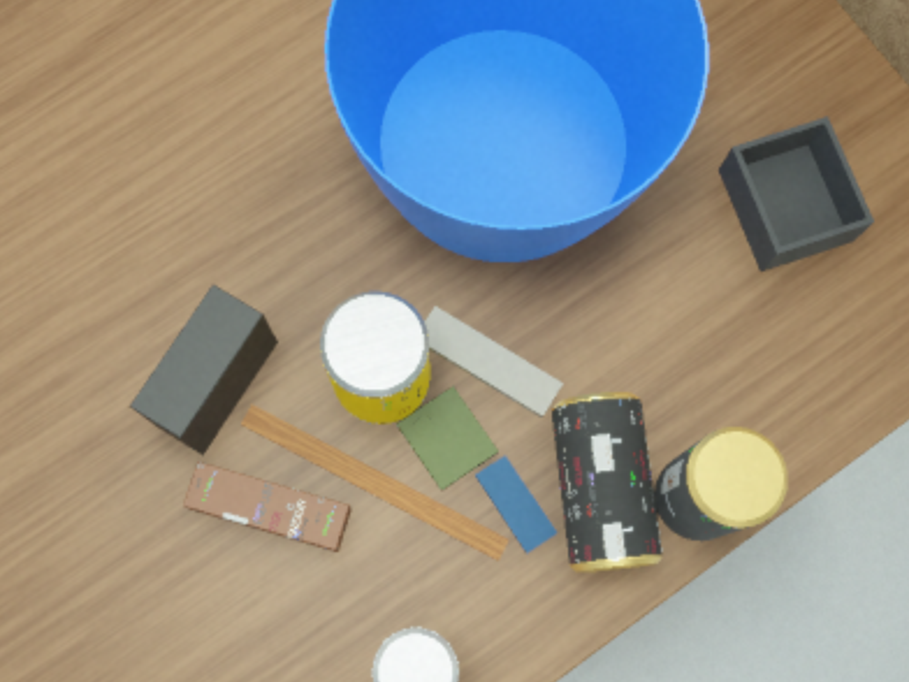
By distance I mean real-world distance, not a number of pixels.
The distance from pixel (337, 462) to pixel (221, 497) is 8.9 cm.
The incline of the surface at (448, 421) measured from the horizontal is 0°.
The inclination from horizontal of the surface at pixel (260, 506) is 0°.
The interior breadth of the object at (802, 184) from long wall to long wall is 7.1 cm.
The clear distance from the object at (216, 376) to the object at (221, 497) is 0.7 cm.
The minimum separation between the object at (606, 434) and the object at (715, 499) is 0.6 cm.
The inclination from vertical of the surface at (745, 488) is 90°.
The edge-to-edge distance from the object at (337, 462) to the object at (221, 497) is 1.6 cm.
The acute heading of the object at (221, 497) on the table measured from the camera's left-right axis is 16°.
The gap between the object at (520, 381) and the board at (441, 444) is 1.6 cm.
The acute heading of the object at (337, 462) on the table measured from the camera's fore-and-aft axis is 67°.
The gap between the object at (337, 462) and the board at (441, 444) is 0.9 cm.
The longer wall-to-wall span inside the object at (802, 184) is 8.2 cm.
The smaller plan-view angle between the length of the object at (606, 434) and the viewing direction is 10°.
